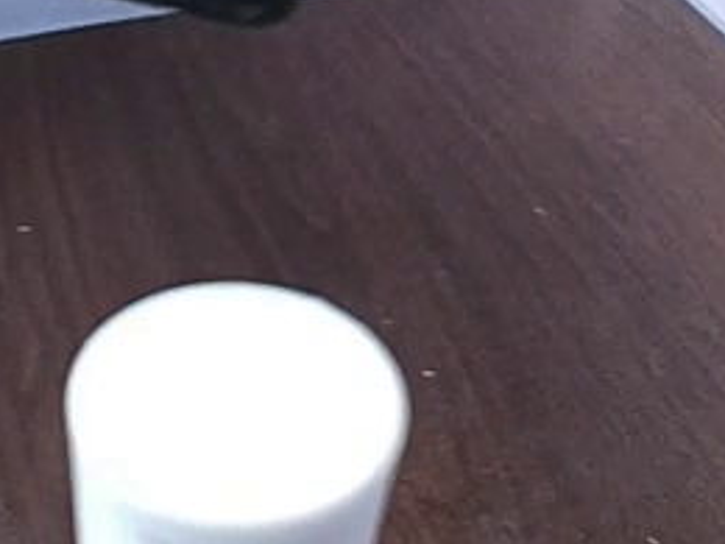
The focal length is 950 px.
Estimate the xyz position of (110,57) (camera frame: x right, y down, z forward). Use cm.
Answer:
(-18.1, -15.5, 65.5)

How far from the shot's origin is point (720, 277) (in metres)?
0.58

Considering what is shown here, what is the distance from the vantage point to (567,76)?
0.71 metres

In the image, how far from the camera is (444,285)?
0.55 meters

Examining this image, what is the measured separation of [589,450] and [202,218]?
0.26 meters

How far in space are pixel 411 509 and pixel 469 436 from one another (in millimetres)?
53

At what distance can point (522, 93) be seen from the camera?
26.91 inches

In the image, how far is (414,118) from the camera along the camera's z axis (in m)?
0.65

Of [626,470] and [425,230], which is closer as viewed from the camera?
[626,470]

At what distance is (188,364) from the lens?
45 mm

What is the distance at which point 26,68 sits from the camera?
2.090 feet

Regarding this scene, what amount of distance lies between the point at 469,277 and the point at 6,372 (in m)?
0.27

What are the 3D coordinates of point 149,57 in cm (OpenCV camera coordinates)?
(-15.3, -15.5, 66.0)

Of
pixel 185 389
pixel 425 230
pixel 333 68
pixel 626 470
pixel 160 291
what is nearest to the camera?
pixel 185 389

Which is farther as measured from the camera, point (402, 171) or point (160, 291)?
point (402, 171)

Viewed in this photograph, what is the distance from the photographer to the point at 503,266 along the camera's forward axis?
562 millimetres

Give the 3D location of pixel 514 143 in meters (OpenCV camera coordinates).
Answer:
(0.105, -0.086, 0.642)

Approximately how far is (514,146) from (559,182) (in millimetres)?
42

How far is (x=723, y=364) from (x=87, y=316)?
363 mm

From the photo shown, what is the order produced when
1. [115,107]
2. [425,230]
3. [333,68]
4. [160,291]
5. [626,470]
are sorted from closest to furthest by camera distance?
[626,470] → [160,291] → [425,230] → [115,107] → [333,68]

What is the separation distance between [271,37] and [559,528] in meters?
0.42

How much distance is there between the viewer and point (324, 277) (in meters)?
0.54
